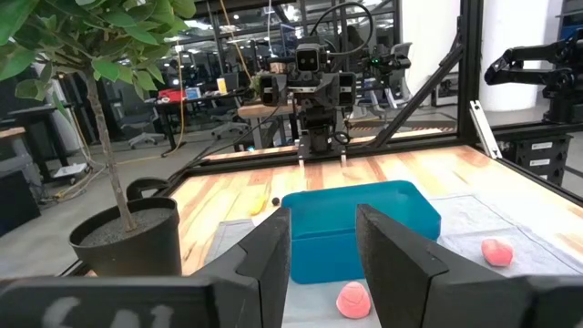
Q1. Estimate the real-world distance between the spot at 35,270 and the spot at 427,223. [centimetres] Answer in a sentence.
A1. Going straight from the spot at 35,270 to the spot at 427,223 covers 256.6 centimetres.

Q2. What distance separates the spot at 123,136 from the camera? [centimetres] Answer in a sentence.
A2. The range from the camera to the spot at 123,136 is 442.3 centimetres.

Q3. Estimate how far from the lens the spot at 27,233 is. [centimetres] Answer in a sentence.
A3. From the lens, the spot at 27,233 is about 250.0 centimetres away.

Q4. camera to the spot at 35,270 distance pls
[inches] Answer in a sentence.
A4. The camera sees the spot at 35,270 at a depth of 77.0 inches.

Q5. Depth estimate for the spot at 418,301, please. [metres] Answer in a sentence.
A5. The camera sees the spot at 418,301 at a depth of 0.062 metres.

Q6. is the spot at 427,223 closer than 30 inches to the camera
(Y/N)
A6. Y.

